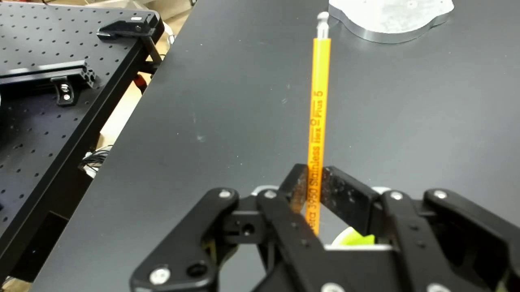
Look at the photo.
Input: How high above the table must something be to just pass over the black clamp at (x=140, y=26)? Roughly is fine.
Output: 5 cm
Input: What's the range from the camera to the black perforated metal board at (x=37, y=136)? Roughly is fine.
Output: 42 cm
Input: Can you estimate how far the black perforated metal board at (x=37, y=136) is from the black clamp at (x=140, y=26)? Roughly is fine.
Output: 23 cm
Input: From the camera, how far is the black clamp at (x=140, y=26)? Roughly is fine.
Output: 49 cm
